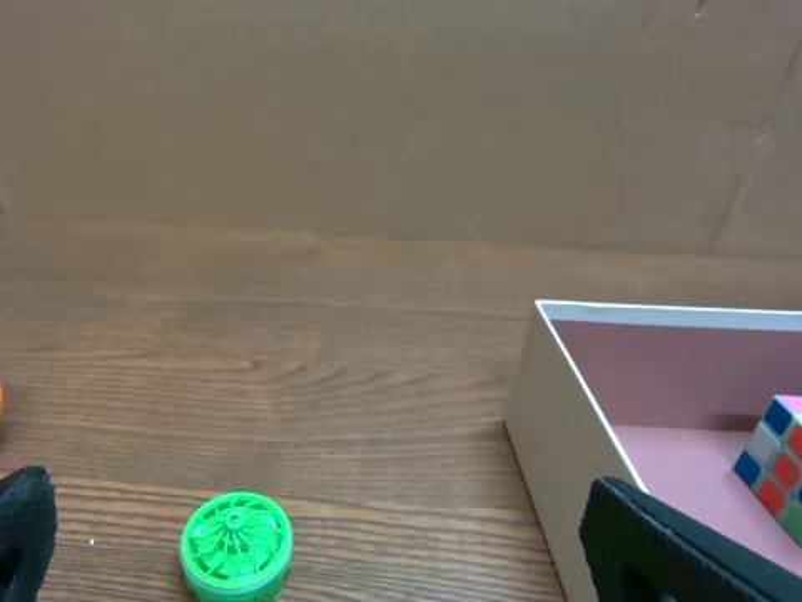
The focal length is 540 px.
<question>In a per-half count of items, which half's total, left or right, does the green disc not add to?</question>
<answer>right</answer>
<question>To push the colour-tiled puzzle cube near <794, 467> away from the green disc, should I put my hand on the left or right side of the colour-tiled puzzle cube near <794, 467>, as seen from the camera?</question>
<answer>left</answer>
